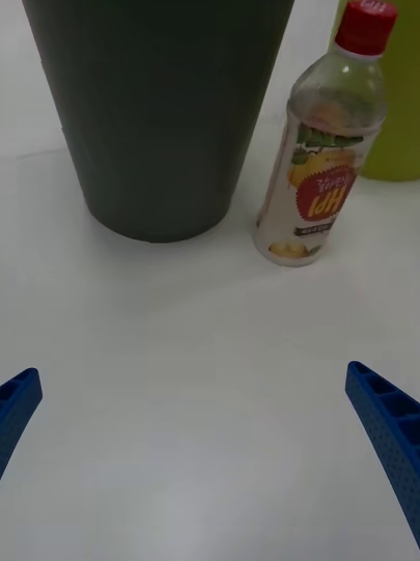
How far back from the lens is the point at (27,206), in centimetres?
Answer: 40.7 cm
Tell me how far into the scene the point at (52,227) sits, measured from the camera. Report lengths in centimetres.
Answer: 39.3 cm
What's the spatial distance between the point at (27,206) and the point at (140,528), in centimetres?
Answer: 31.0 cm
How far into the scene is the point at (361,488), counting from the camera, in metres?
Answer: 0.279 m
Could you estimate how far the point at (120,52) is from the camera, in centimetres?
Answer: 22.8 cm
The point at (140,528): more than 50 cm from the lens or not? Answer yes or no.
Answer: No
